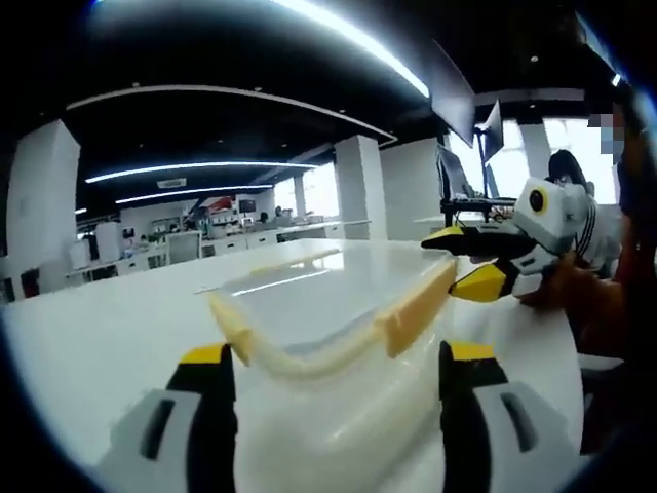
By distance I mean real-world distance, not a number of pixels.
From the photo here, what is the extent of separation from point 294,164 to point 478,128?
476.0cm

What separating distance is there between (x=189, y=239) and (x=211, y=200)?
4.147 m

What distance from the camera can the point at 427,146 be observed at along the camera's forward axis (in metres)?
4.166

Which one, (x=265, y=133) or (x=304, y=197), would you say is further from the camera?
(x=304, y=197)

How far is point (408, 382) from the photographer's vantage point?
124 mm

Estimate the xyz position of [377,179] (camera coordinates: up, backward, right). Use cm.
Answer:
(140.4, -440.3, 94.2)

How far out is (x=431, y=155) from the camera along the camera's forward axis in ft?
13.592

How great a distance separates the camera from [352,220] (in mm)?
4476

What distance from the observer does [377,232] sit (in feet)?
14.318

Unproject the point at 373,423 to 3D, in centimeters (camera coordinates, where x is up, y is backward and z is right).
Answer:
(-10.4, -9.3, 2.3)

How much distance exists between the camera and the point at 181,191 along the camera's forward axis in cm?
489.0

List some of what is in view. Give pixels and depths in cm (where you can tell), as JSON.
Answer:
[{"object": "cream-yellow latch", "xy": [409, 316], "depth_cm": 9.6}, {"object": "white table", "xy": [102, 328]}, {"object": "lid", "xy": [317, 288]}, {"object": "storage box", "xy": [339, 431]}]

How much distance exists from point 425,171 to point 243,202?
171.70 inches

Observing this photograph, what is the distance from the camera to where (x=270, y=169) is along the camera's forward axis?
5.459 meters

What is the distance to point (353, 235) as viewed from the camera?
14.152 feet

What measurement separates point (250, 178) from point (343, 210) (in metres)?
3.000

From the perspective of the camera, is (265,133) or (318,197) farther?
(318,197)

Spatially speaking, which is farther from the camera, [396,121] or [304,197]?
[304,197]
